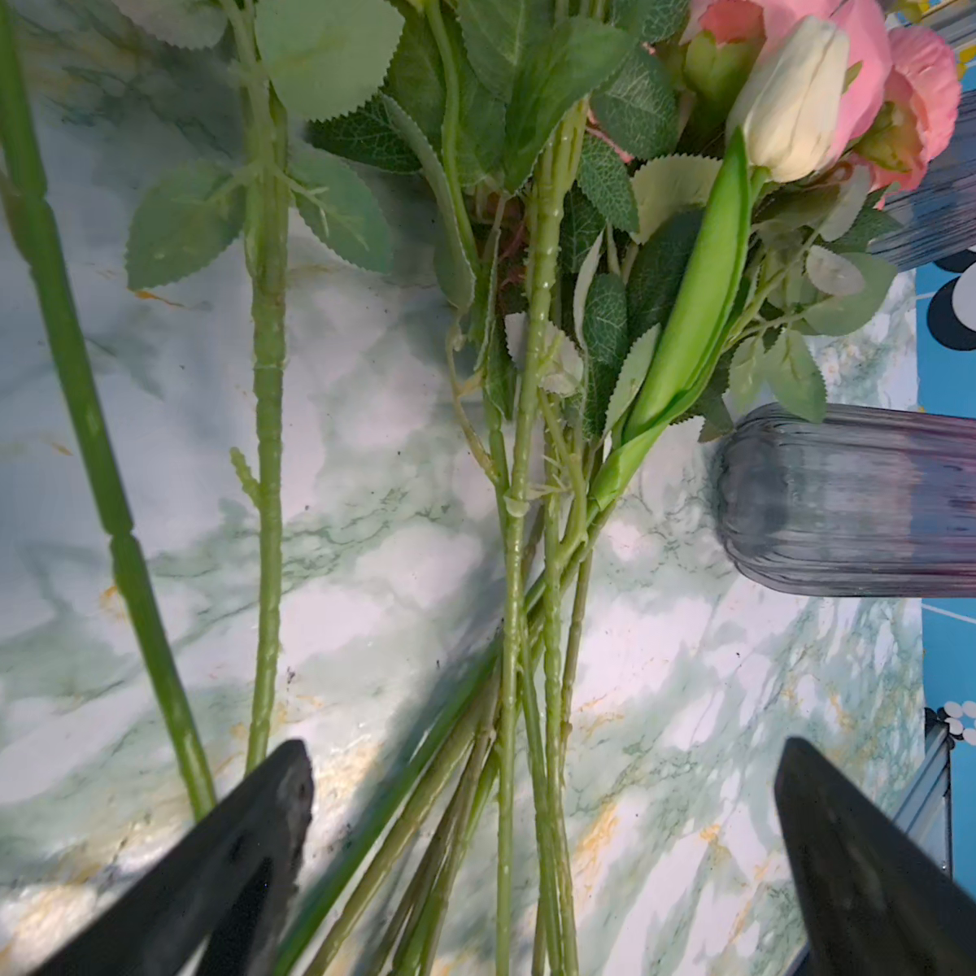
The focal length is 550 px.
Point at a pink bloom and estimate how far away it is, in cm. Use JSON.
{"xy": [873, 72], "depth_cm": 21.7}
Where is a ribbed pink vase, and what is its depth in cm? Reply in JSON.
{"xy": [878, 503], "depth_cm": 25.3}
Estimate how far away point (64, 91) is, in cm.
12.7
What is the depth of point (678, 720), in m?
0.292
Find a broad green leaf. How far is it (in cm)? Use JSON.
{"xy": [325, 42], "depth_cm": 12.8}
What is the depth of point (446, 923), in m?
0.196
